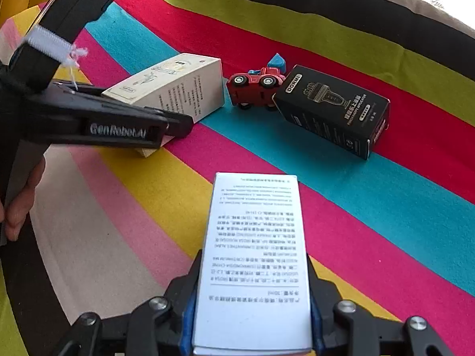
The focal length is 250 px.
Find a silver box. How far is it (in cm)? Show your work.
Position in the image: (255, 263)
Edges: (201, 265), (306, 265)
Size in pixels = 306 - 201 = 105 px
Actual size ≈ 4.1 cm
Distance from the camera = focal length × actual size / size in pixels = 250 × 4.1 / 105 = 9.8 cm
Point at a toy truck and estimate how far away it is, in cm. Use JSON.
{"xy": [257, 81], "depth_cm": 19.6}
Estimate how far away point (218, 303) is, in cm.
8.3
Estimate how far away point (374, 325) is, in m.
0.066
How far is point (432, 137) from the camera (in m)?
0.163
